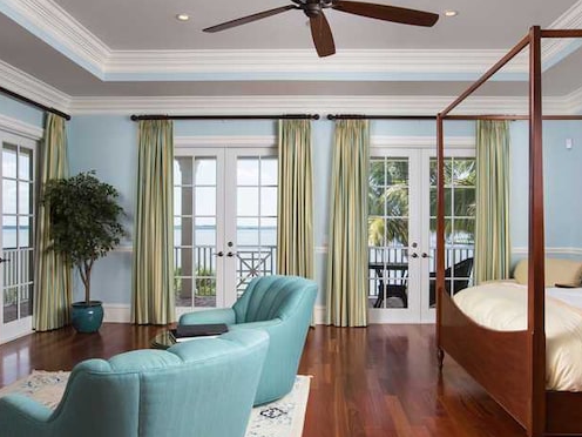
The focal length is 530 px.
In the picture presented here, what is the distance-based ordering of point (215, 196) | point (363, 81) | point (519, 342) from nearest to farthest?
1. point (519, 342)
2. point (363, 81)
3. point (215, 196)

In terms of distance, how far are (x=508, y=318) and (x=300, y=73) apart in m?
3.36

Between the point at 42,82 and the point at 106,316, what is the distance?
8.74 feet

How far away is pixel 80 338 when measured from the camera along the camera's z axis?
5.38 meters

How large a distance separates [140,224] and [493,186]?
4049mm

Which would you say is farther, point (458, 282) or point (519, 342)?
point (458, 282)

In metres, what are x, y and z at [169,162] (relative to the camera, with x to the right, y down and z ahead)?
(-1.39, -0.64, 6.17)

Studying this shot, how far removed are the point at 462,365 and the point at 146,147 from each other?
169 inches

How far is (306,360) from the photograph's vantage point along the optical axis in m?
4.50

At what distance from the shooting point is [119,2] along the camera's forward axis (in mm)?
4307

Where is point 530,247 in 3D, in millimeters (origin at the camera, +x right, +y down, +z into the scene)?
(1137, 136, 2448)

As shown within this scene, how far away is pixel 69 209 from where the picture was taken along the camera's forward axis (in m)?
5.58

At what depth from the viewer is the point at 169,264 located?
6.17 meters

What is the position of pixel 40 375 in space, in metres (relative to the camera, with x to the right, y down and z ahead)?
(-1.90, 1.19, 4.09)

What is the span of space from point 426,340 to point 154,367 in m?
4.28

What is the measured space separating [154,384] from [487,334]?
2185 millimetres

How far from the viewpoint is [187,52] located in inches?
213

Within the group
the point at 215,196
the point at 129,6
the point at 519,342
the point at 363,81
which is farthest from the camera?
the point at 215,196

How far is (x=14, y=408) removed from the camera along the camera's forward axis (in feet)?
5.63

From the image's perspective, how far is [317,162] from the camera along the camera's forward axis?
20.2ft

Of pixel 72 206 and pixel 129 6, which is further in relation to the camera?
pixel 72 206

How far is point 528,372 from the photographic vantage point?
240 centimetres
